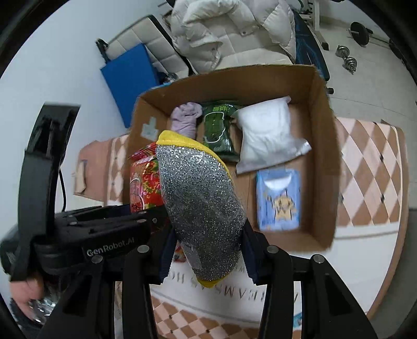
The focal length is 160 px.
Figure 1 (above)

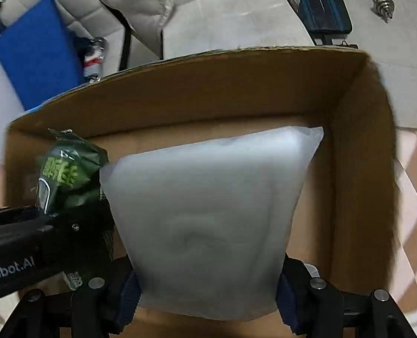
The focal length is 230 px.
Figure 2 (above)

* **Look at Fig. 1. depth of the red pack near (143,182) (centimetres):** 16.2
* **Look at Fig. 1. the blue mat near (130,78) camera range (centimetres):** 67.3
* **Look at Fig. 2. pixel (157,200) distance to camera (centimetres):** 8.2
